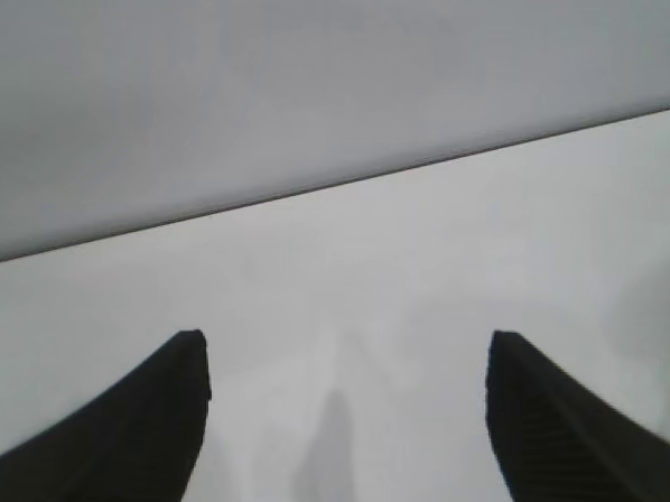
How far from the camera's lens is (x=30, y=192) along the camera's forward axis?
264 mm

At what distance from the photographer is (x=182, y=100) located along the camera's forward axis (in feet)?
0.782

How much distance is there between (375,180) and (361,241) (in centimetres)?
3.9

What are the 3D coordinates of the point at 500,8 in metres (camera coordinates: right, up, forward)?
(0.071, 0.104, 0.245)

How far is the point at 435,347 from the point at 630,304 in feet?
0.346

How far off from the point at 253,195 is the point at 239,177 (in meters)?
0.017

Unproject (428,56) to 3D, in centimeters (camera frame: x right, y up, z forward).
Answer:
(4.3, 8.9, 26.1)

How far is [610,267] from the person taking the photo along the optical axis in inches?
11.89

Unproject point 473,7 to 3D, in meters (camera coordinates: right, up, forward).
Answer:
(0.058, 0.102, 0.239)

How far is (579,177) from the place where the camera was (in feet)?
1.075

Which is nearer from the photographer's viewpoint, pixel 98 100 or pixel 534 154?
pixel 98 100

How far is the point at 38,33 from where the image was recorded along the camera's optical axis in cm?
18.9

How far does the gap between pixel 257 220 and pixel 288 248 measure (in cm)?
2.2

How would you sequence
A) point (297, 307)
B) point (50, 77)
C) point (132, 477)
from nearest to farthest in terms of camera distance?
point (132, 477), point (50, 77), point (297, 307)

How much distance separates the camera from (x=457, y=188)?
0.317 meters

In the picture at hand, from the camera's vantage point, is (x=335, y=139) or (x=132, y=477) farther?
(x=335, y=139)

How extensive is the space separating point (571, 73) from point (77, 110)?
0.246 m

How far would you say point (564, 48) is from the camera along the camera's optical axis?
0.287 meters

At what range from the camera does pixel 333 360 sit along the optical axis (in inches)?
10.59

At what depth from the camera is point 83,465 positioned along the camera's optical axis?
7.3 cm

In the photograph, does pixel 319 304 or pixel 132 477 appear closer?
pixel 132 477

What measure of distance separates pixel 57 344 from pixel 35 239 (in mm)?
61

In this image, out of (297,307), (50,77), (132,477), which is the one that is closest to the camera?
(132,477)
